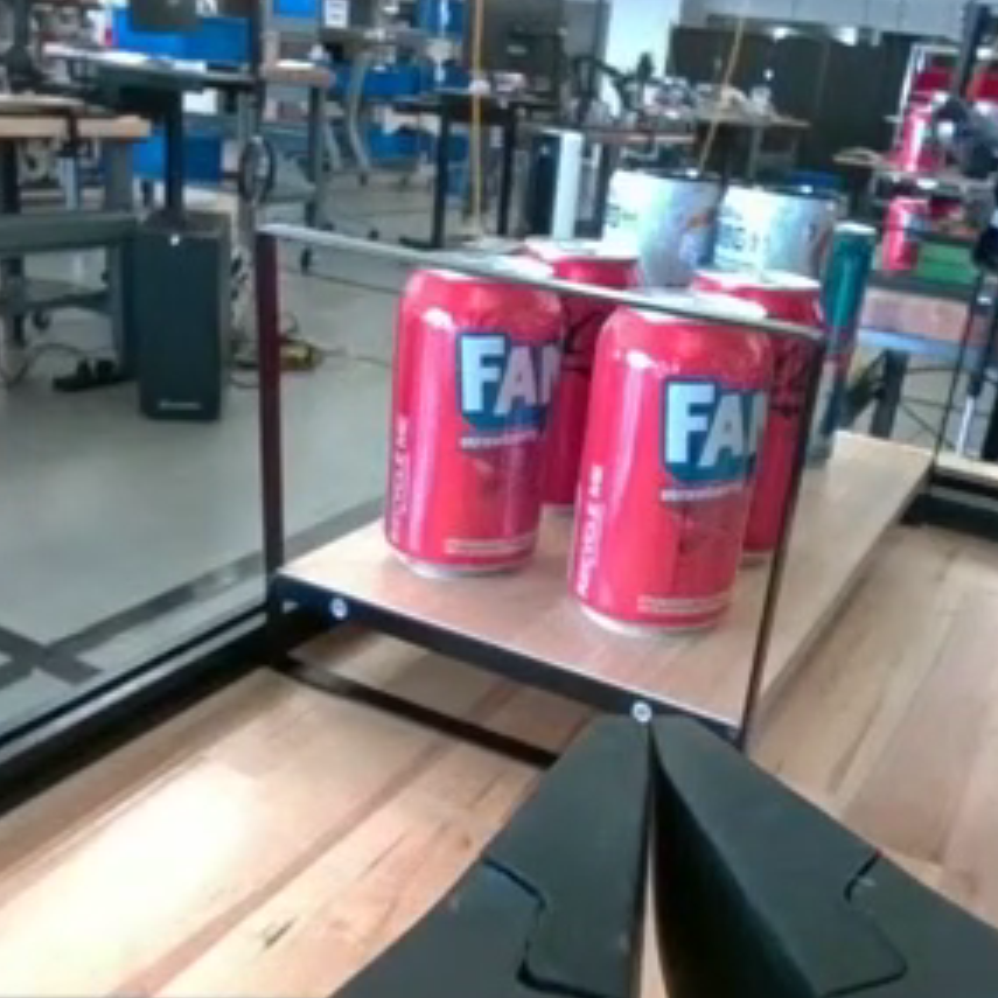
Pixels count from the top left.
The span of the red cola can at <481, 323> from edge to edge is 6 cm.
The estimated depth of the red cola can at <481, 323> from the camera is 42 cm.
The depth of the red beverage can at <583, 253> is 51 cm.
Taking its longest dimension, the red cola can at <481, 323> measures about 12 cm.
